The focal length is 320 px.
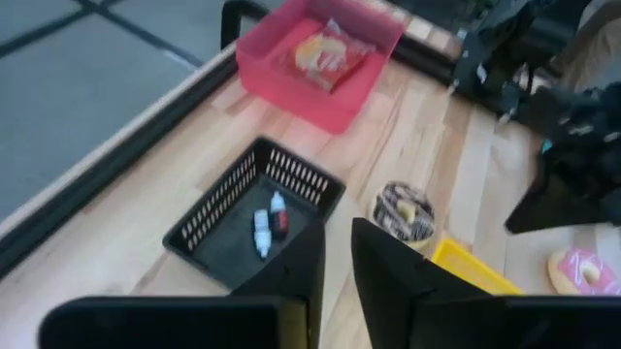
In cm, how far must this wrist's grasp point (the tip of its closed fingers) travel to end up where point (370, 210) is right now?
27.1

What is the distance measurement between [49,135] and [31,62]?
0.443 m

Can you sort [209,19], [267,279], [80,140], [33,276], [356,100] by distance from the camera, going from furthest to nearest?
[209,19], [80,140], [356,100], [33,276], [267,279]

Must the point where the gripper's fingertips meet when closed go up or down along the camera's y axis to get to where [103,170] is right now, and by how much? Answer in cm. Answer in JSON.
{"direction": "up", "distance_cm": 2.7}

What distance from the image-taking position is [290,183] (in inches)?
14.68

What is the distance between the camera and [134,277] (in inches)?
11.57

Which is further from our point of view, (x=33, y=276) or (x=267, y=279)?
(x=33, y=276)

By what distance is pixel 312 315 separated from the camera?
6.2 cm

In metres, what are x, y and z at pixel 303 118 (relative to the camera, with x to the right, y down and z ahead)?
(-0.014, -0.084, 0.450)

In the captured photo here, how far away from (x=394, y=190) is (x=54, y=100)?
1.542m

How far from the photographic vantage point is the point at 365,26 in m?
0.566

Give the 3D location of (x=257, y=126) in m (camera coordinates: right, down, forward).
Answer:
(-0.075, -0.069, 0.428)

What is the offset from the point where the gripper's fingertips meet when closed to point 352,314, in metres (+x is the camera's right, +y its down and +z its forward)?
(0.031, 0.122, 0.211)

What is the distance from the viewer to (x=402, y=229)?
355mm

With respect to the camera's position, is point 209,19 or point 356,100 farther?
point 209,19

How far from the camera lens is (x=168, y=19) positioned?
5.738ft

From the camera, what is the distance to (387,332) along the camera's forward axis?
7.2 centimetres

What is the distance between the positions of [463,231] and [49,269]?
455 millimetres

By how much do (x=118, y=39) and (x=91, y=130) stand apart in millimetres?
609

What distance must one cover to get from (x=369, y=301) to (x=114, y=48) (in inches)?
74.33

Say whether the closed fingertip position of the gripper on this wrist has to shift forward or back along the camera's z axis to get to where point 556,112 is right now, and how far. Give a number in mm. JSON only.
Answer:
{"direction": "forward", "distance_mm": 122}

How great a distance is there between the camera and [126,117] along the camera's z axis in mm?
1338

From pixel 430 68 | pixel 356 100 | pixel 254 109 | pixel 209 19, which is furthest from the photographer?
pixel 209 19

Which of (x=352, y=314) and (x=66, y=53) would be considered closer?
(x=352, y=314)

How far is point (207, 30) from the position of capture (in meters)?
1.771

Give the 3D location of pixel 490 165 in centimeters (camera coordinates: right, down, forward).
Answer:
(27.9, -1.9, 49.0)

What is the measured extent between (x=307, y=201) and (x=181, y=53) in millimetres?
1572
